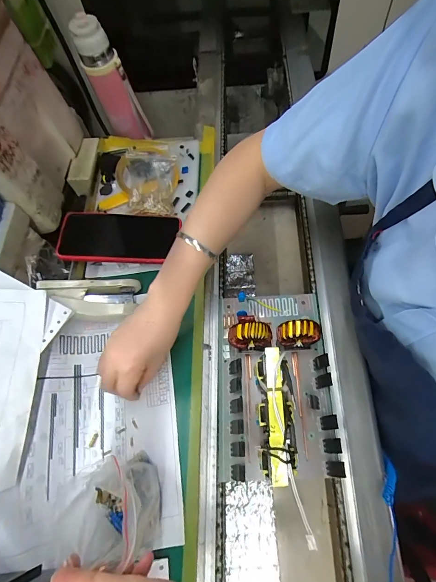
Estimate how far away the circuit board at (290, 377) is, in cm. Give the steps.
Edges: (282, 296), (281, 487)
Actual size ~ 22.6 cm
Size in the image = sqrt((282 - 281)**2 + (487 - 296)**2) = 191 px
Focal length ~ 320 px
Depth = focal length * actual size / size in the image = 320 * 22.6 / 191 = 37.9 cm
